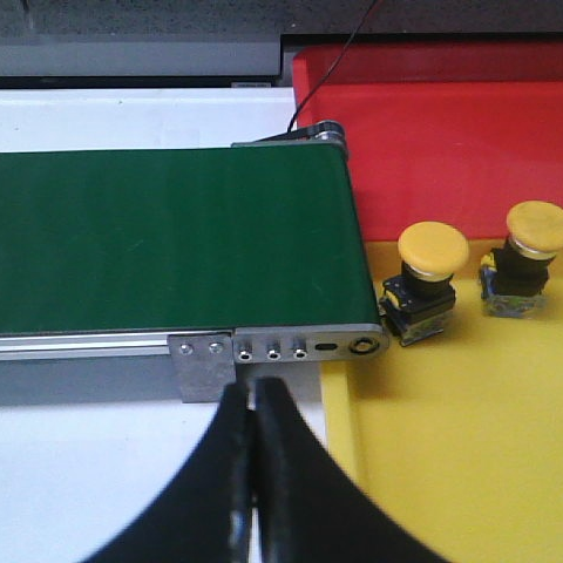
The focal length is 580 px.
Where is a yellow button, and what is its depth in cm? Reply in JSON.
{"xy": [432, 245], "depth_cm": 31.8}
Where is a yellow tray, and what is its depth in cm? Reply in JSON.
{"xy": [486, 431], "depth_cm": 32.7}
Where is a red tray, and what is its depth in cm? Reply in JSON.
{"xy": [465, 129], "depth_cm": 51.1}
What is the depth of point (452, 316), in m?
0.380
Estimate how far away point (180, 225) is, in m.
0.342
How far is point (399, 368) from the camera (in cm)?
35.5
